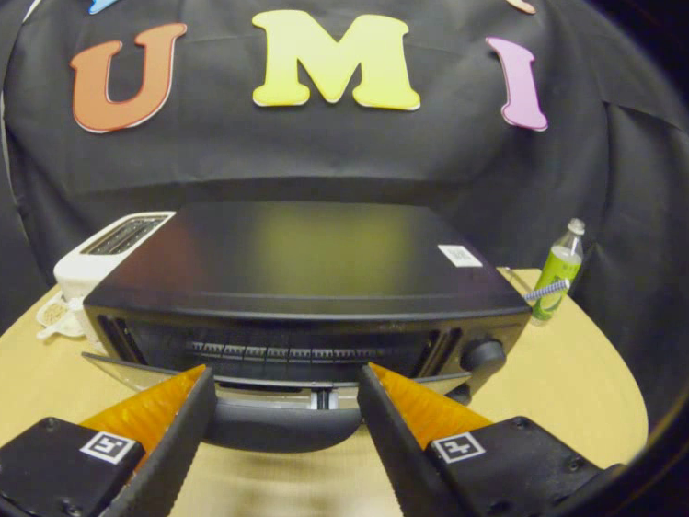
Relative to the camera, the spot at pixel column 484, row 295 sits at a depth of 19 cm.
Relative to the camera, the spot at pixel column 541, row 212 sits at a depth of 70 cm.
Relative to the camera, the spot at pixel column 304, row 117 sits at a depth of 53 cm.
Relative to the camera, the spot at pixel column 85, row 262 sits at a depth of 24 cm.
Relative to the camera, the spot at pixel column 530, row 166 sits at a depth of 64 cm.
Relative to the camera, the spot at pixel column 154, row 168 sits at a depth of 52 cm.
